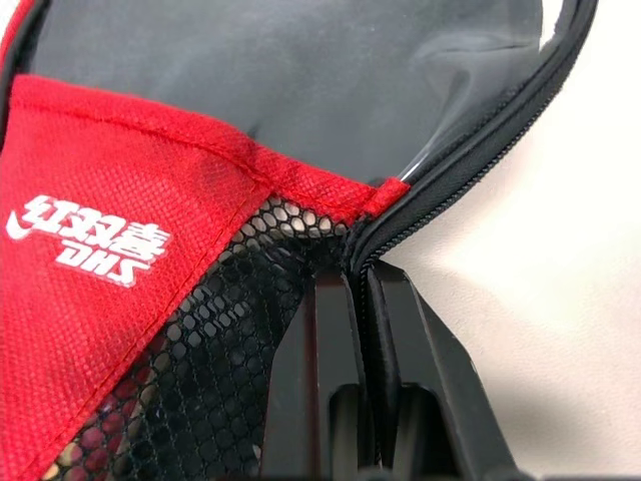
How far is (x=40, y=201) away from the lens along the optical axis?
0.318 feet

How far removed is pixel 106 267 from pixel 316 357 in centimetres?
5.7

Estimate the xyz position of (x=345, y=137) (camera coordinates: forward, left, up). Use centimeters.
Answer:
(10.5, -0.7, 2.8)

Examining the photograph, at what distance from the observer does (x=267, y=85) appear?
0.373 ft

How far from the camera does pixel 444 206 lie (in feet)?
0.294

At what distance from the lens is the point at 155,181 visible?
97mm

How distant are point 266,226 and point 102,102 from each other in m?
0.058

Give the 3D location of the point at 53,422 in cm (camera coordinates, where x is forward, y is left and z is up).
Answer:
(7.7, 5.4, -3.7)

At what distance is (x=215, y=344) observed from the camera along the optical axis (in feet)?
0.302

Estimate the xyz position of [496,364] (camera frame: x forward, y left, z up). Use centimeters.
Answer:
(10.0, -4.6, -3.2)

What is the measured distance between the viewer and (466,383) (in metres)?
0.060

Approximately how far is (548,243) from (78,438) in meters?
0.127

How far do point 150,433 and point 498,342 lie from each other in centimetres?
8.8

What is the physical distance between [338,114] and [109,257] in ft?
0.228

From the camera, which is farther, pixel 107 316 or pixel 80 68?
pixel 80 68

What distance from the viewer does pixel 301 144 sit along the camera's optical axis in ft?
0.349

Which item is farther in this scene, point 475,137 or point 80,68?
point 80,68

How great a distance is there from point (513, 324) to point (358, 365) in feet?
0.204

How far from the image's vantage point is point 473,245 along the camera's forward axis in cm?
10.9

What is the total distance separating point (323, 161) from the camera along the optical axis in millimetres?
104
